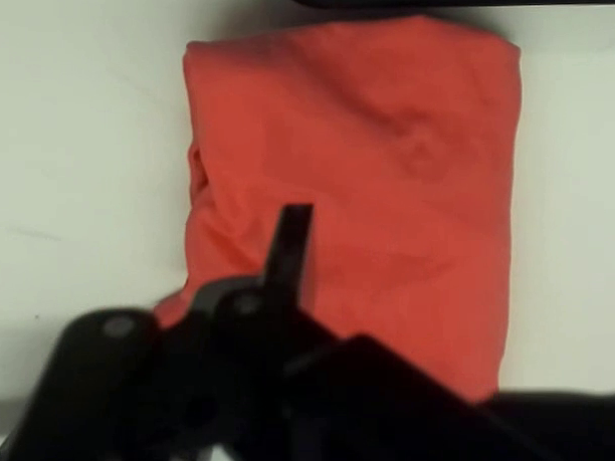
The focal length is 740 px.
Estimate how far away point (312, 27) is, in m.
0.354
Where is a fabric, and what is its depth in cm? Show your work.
Pixel: (356, 114)
Edge pixels: (192, 181), (508, 214)
Span in the image = sqrt((508 - 192)^2 + (214 - 181)^2) = 318 px
Physical span ≈ 16.5 cm
Distance from the camera = focal length * physical span / span in the image = 740 * 16.5 / 318 = 38.4 cm
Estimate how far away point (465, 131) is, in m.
0.360
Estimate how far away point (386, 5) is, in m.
0.364
